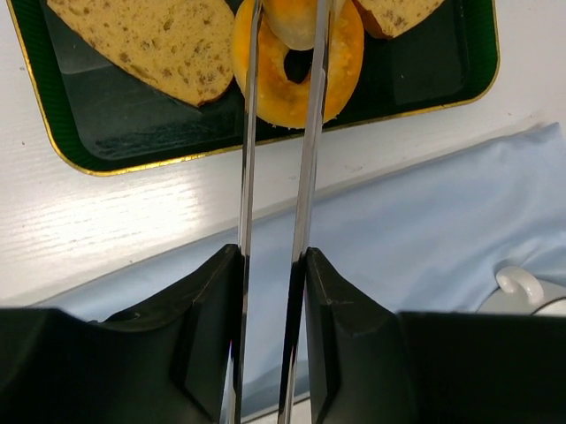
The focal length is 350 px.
Point x=151, y=189 — depth? Answer in a sentence. -> From the lens, point x=151, y=189 is about 9.7 inches away.
Which lies at the greater depth: point x=406, y=124 or point x=25, y=113? Answer in a sentence. -> Looking at point x=406, y=124 and point x=25, y=113, the one further back is point x=406, y=124.
distance from point x=151, y=189 to point x=172, y=51? Answer in a sentence. -> Point x=151, y=189 and point x=172, y=51 sit about 3.7 inches from each other.
i need the depth for point x=191, y=382
Answer in a sentence. -> By my estimate, point x=191, y=382 is 2.8 inches from the camera.
Of point x=462, y=258 and point x=172, y=51, which is a longer way from the camera? Answer in a sentence. -> Of point x=462, y=258 and point x=172, y=51, the camera is farther from point x=462, y=258.
depth from camera for point x=348, y=73
Answer in a sentence. -> Point x=348, y=73 sits 8.5 inches from the camera.
